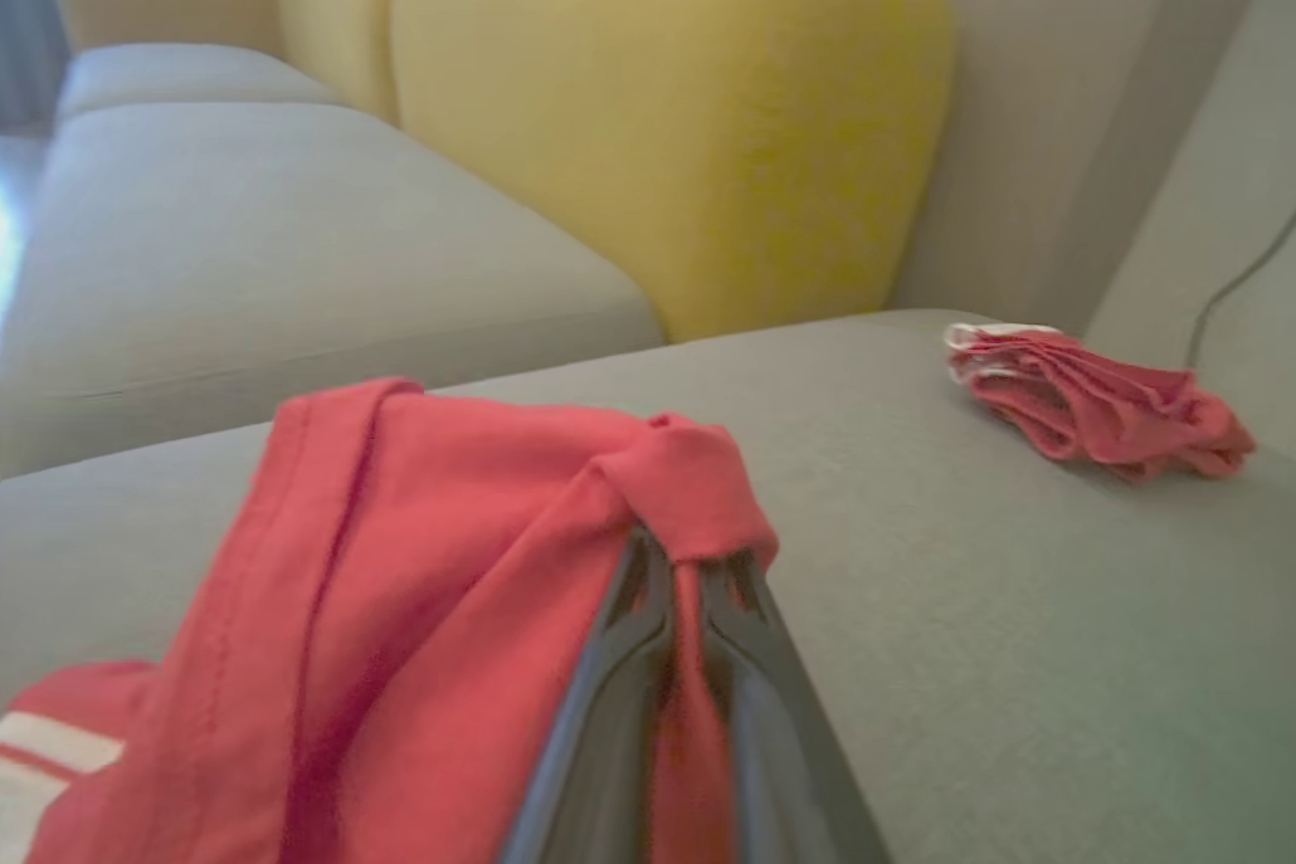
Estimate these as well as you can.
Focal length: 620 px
### How far off is the yellow cushion seen at (705,127) from whoever took this picture?
Approximately 59.3 cm

### Is the garment seen at (1102,410) small enough across to fit a 10 cm opening? True or false?
True

### Please, the length of the garment seen at (1102,410)?
Approximately 21.0 cm

